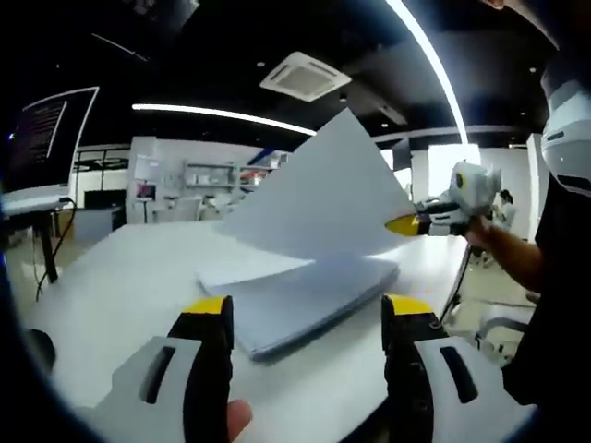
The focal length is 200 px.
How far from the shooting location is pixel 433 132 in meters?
3.936

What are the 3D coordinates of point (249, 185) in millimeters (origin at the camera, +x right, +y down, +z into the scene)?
(-1591, -887, 5446)

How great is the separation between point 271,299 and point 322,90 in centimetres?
296.8

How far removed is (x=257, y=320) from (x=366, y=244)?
0.220 m

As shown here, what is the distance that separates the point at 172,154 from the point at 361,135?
5.489 m

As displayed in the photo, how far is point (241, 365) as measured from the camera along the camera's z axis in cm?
12.4

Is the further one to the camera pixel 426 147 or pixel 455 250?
pixel 426 147

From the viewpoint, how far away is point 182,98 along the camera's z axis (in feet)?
8.133

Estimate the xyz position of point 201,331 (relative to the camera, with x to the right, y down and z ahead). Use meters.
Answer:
(-0.044, 0.049, 0.064)

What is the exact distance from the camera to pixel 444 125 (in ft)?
11.489

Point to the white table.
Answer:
(120, 286)

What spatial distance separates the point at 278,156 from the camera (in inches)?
233.34

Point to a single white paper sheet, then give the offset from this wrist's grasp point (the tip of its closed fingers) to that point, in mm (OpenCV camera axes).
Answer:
(319, 198), offset (20, -72, 120)

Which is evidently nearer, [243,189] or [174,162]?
[174,162]

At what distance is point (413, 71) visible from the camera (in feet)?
6.362

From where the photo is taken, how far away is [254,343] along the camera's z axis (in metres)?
0.140

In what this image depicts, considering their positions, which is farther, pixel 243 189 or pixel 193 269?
pixel 243 189

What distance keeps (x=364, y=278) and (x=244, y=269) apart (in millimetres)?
203

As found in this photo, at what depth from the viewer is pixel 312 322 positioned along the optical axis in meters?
0.178
